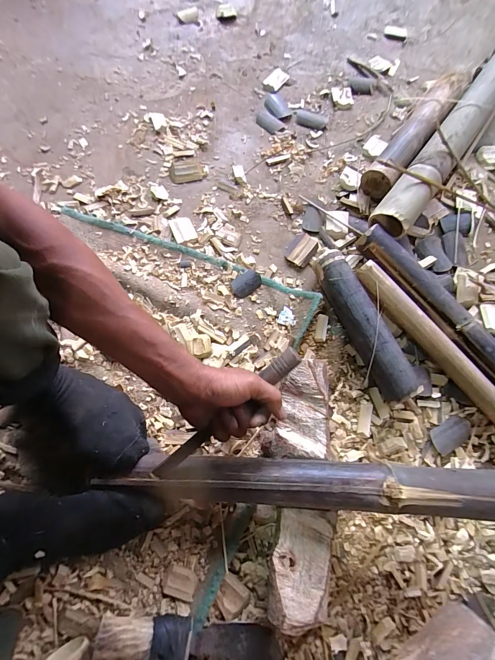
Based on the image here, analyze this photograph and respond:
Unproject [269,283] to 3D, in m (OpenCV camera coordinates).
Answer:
(0.040, -0.083, 0.550)

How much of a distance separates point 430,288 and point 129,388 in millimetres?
511

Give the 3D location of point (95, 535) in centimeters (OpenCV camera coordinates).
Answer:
(-18.7, 25.4, 38.0)

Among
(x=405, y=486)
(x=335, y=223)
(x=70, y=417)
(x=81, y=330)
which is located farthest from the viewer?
(x=335, y=223)

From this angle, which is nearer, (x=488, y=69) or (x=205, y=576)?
(x=205, y=576)

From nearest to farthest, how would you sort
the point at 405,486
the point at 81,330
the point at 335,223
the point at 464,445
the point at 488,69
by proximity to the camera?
the point at 81,330
the point at 405,486
the point at 464,445
the point at 335,223
the point at 488,69

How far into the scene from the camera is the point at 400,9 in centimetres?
80.9

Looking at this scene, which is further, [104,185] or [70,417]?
[104,185]

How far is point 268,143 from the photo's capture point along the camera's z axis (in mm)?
653

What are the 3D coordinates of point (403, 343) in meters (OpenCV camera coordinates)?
(0.267, 0.024, 0.528)

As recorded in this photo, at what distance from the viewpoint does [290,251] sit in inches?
22.76

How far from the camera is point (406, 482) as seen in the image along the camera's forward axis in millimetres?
355

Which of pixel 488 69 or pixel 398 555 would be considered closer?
pixel 398 555

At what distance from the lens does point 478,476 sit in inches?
13.90

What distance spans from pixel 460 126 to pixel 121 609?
3.143 feet

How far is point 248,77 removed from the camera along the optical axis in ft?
2.327

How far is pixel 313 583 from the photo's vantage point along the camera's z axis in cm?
37.5

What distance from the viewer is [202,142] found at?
0.644 meters

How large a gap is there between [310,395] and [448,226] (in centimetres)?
44.9

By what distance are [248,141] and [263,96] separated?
133 mm

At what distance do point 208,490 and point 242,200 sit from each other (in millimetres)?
511

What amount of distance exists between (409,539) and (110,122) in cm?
93.1

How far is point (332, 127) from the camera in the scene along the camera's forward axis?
2.223ft
